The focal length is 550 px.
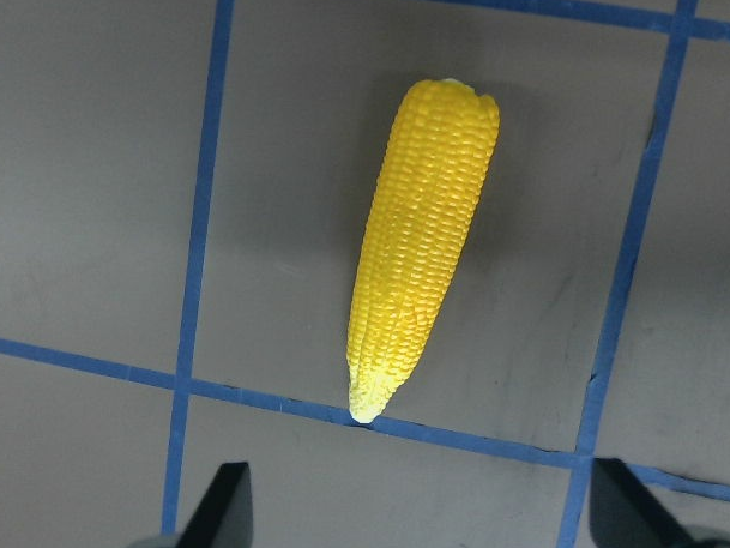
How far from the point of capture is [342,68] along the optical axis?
0.297m

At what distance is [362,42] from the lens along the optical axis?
0.963 feet

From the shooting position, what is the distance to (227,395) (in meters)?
0.332

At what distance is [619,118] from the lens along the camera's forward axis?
28.2 cm

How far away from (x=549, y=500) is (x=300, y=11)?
30.5 cm

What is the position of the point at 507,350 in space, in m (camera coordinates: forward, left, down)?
(0.307, -0.079, 0.043)

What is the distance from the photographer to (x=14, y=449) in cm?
35.6

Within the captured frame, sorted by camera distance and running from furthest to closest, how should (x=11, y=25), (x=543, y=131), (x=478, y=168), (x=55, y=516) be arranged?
(x=55, y=516)
(x=11, y=25)
(x=543, y=131)
(x=478, y=168)

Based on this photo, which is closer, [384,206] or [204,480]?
[384,206]

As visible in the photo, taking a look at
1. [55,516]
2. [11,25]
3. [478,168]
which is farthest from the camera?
[55,516]

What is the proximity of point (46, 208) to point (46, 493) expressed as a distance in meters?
0.182

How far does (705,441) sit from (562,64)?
21.8 cm

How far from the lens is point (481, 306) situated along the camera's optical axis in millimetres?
306

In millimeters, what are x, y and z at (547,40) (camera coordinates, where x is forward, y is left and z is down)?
(281, -93, -120)

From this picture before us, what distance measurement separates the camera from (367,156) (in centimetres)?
30.2

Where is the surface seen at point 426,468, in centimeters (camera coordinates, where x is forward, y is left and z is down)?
(32.2, -3.6, 11.3)

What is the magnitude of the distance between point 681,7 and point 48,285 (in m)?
0.380

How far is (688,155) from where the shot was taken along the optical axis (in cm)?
28.0

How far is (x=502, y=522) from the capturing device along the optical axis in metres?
0.321

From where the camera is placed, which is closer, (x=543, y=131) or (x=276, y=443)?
(x=543, y=131)

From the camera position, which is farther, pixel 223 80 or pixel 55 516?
pixel 55 516

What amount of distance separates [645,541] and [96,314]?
31.3 centimetres

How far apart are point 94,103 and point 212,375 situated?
17.0 cm
